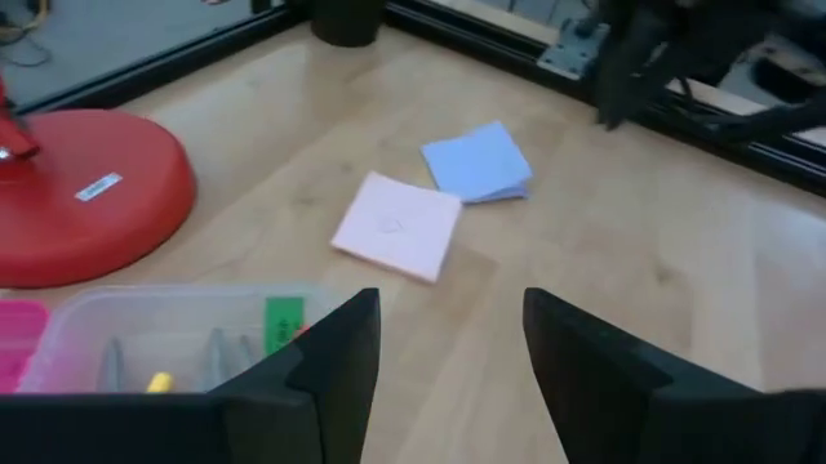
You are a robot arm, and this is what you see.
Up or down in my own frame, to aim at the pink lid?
Camera frame says down.

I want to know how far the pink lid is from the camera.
It's about 0.206 metres away.

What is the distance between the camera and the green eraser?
It's 0.223 metres away.

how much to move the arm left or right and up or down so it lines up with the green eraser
Shift it 0.080 metres to the left and 0.057 metres down.

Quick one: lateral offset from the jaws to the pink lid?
From here, 0.206 metres to the left.

